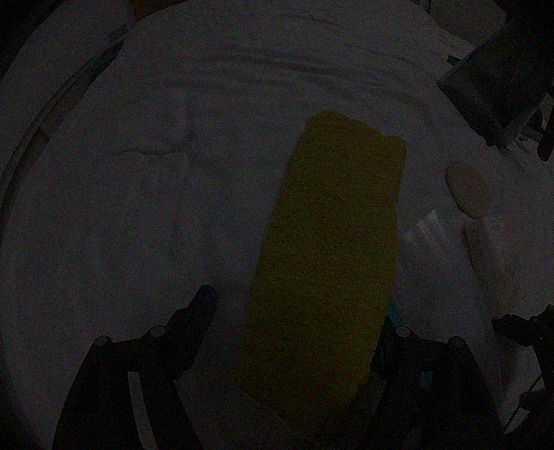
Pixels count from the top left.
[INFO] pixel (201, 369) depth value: 92 mm
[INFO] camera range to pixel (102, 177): 143 mm
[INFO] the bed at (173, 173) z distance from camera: 132 mm
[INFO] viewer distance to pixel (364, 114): 140 mm
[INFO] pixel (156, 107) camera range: 169 mm
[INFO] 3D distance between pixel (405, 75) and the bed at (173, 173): 269 mm
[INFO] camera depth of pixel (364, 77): 160 mm
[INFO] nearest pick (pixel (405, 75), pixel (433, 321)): Pixel (433, 321)
